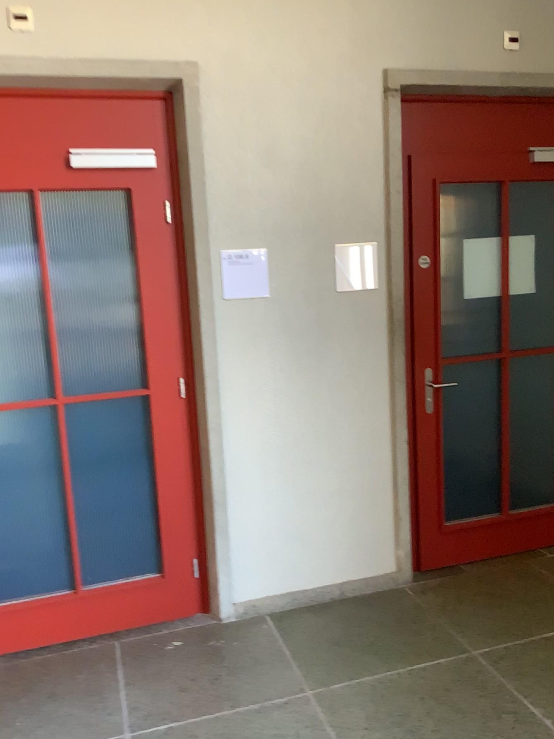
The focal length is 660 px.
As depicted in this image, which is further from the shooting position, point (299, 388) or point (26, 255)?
point (299, 388)

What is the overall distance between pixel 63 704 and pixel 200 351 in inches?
58.9

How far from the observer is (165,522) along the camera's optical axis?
305cm

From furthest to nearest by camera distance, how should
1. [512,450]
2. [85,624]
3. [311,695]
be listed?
[512,450] → [85,624] → [311,695]

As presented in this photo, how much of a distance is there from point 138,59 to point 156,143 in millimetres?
327

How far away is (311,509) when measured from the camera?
320 cm

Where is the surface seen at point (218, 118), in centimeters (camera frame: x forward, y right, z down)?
(281, -25, -107)

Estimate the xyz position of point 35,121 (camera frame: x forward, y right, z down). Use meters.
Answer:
(2.66, -0.98, -1.00)

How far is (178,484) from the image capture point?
10.0ft

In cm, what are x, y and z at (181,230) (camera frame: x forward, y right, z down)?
(286, -42, -60)

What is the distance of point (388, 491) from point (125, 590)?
1.35 metres

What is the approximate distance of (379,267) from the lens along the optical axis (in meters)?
3.12

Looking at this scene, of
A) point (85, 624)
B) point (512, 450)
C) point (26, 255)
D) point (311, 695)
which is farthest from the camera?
point (512, 450)

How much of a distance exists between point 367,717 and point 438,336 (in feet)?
5.84

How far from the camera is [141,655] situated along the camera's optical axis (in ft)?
9.28

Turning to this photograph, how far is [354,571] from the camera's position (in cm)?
331

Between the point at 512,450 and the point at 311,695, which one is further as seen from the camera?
the point at 512,450

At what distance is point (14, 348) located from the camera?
358 centimetres

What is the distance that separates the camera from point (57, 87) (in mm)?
2652

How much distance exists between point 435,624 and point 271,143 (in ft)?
7.38

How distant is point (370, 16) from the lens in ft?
9.66

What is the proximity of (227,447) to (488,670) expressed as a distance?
4.60 feet
